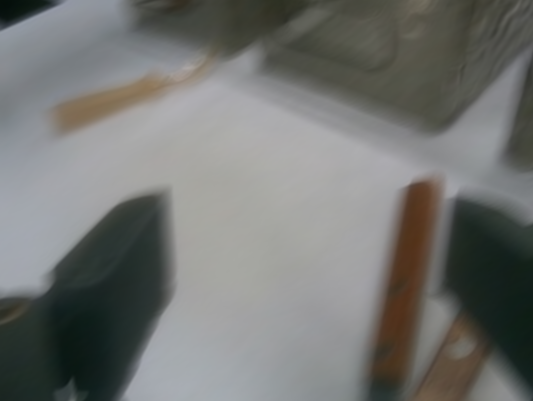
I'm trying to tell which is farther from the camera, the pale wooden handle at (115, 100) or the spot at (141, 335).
The pale wooden handle at (115, 100) is more distant.
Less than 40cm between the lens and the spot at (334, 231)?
Yes.
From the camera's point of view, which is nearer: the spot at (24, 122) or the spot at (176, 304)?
The spot at (176, 304).
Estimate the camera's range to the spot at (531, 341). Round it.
7cm from the camera.
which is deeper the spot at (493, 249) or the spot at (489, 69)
It would be the spot at (489, 69).
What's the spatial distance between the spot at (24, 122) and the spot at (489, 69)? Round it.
About 33cm apart.
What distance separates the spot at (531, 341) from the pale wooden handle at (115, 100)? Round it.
30cm or so.
